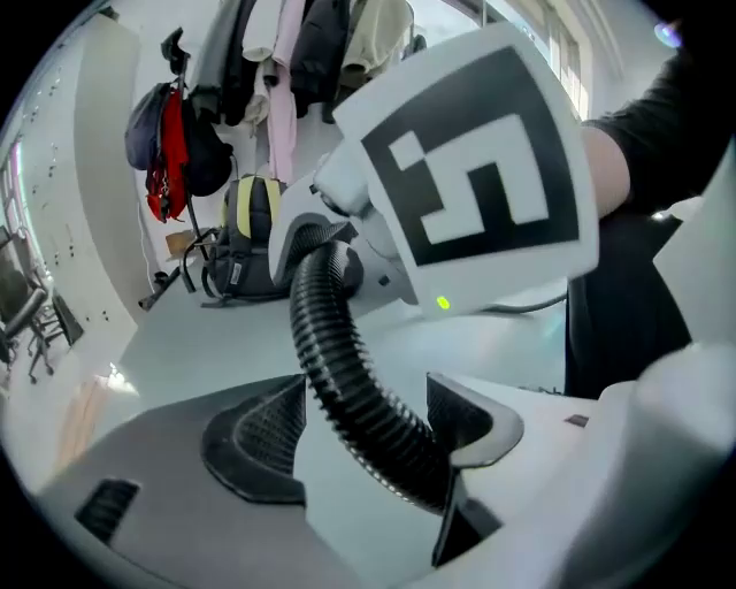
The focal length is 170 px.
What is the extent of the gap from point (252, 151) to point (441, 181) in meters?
0.98

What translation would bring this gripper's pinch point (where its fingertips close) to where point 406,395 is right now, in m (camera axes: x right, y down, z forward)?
(0.084, 0.199, 0.271)

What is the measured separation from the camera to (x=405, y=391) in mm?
388

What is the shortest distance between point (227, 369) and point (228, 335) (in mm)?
128

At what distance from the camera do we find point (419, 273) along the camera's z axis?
0.08m

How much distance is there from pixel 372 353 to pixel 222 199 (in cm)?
105.2

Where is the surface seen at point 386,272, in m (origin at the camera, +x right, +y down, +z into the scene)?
(0.013, -0.013, 0.118)

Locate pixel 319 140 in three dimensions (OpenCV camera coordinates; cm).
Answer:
(-26.6, -81.1, 74.2)

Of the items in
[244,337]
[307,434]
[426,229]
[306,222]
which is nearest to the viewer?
[426,229]

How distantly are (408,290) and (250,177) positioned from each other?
61.8 centimetres

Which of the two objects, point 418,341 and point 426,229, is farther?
point 418,341

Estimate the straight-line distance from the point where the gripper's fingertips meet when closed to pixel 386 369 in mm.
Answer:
363

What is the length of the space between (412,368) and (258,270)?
1.878 ft

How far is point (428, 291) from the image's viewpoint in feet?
0.26

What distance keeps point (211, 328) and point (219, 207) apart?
2.352 feet

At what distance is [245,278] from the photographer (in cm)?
51.1

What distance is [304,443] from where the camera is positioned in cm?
27.1

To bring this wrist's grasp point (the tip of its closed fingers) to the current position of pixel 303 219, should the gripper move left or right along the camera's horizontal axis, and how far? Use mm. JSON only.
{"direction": "left", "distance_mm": 58}

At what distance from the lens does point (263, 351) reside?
0.43 metres

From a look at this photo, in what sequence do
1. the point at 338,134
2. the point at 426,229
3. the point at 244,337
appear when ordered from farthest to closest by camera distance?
the point at 338,134 > the point at 244,337 > the point at 426,229

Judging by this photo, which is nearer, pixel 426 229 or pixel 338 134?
pixel 426 229

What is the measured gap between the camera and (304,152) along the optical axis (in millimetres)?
765

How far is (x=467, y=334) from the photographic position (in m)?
0.56

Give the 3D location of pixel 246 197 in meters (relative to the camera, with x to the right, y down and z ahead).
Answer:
(-0.372, -0.289, 0.429)

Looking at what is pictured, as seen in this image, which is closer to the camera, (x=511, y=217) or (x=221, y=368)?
(x=511, y=217)

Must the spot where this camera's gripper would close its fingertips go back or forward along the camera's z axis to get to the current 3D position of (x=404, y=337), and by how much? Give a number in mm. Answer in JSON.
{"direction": "forward", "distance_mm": 421}

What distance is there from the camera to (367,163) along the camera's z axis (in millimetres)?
64
